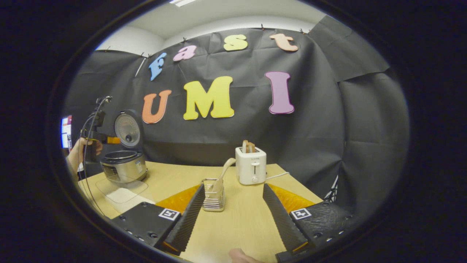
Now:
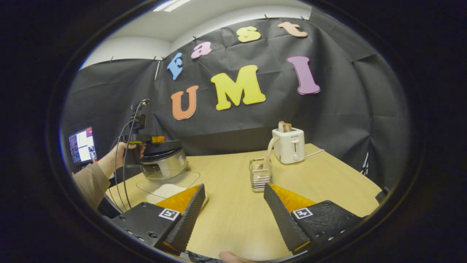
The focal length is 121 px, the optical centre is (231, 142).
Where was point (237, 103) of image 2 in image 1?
[204, 115]
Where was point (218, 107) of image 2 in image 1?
[185, 116]
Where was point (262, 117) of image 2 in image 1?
[228, 133]
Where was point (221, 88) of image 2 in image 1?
[191, 97]
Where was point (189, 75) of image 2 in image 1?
[165, 78]
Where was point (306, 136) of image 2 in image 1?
[270, 158]
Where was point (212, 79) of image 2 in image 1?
[185, 86]
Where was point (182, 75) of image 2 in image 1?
[160, 76]
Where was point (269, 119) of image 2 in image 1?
[234, 137]
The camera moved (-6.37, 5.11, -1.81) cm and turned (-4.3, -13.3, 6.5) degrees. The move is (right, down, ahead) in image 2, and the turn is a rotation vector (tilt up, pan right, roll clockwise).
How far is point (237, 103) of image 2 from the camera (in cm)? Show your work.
In image 1: (204, 115)
Lens distortion: too large to triangulate
Depth ~ 75.6 cm
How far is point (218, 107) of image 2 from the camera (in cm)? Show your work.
In image 1: (185, 116)
Lens distortion: too large to triangulate
Depth ~ 81.3 cm
